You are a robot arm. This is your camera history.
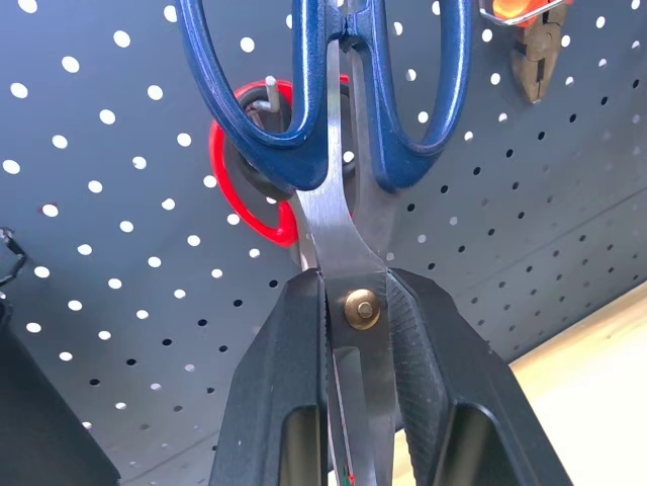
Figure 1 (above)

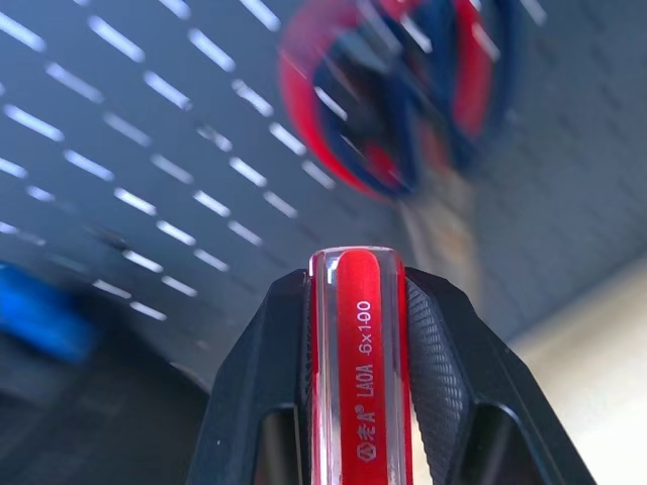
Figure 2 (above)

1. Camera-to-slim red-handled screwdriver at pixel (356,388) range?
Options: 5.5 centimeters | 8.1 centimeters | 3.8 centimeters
8.1 centimeters
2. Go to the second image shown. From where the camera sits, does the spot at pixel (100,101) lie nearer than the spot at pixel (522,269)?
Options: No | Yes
Yes
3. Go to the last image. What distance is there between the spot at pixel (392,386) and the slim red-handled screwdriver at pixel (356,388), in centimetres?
0.8 centimeters
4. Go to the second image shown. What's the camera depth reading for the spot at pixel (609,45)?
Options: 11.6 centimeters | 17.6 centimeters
17.6 centimeters
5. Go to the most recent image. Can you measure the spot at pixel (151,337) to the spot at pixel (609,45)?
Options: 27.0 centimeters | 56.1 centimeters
27.0 centimeters
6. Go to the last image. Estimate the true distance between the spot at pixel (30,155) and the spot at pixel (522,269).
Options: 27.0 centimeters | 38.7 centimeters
27.0 centimeters
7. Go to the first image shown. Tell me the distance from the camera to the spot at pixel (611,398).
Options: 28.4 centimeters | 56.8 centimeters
28.4 centimeters
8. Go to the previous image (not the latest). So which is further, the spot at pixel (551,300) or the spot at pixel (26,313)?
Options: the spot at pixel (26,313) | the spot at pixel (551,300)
the spot at pixel (551,300)
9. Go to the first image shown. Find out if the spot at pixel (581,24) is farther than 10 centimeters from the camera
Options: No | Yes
Yes
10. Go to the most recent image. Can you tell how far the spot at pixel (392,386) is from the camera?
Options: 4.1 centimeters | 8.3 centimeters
8.3 centimeters
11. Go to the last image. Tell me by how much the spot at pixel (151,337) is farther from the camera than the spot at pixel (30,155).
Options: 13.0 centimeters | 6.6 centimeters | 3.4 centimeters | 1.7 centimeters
6.6 centimeters
